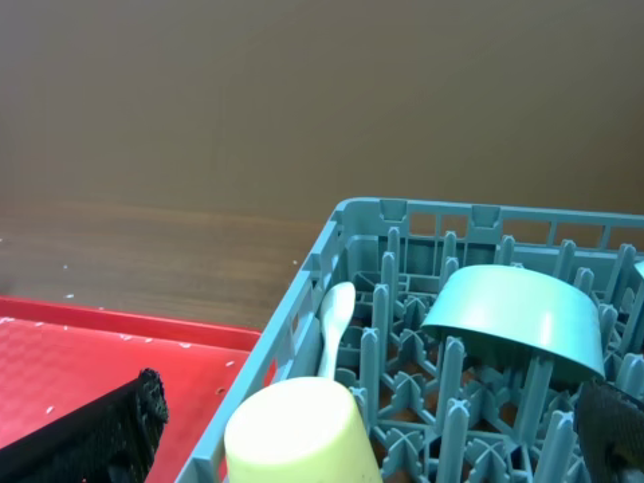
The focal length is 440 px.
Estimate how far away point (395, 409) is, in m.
0.31
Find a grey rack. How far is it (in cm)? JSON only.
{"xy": [348, 222], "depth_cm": 43.9}
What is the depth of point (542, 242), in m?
0.46
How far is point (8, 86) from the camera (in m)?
0.66
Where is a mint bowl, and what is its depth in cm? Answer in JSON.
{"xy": [514, 315], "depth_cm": 24.7}
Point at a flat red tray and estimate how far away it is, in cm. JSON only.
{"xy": [66, 349], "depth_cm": 38.2}
